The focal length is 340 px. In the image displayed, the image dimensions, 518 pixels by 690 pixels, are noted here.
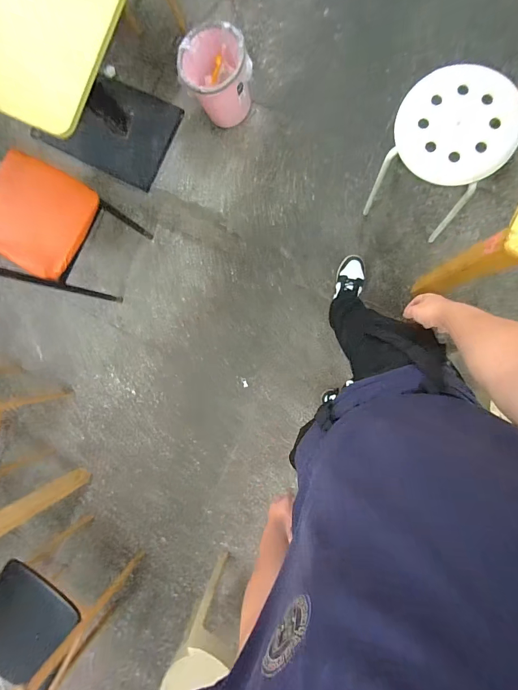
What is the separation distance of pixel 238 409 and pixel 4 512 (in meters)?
0.889

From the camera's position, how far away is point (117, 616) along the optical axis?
156.6cm

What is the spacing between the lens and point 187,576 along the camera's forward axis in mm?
1514

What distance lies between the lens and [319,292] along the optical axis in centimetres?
137.8

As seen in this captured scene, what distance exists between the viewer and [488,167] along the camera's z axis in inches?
34.42

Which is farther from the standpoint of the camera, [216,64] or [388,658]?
[216,64]

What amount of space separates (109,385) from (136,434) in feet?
0.848

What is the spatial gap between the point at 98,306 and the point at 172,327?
1.224 feet

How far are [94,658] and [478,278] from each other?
238.8 centimetres

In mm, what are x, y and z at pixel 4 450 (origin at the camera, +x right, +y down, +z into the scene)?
(-1231, 512, 1620)

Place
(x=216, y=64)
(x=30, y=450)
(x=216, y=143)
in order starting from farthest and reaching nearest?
(x=30, y=450) → (x=216, y=143) → (x=216, y=64)

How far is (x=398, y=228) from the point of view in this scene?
1.310m

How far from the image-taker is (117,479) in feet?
5.152

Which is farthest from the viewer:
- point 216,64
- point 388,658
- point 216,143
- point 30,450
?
point 30,450

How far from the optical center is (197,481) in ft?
4.949

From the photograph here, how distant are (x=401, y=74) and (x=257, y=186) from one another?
2.262 feet

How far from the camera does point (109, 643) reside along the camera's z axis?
5.160 ft

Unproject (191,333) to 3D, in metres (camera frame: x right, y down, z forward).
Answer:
(-0.299, -0.052, 1.495)

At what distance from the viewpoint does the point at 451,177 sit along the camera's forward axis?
0.893 meters

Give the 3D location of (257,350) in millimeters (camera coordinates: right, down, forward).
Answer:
(-6, 25, 1425)

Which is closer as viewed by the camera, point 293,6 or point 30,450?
point 293,6

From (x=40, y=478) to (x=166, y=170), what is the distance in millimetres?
1635

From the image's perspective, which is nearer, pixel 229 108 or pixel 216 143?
pixel 229 108
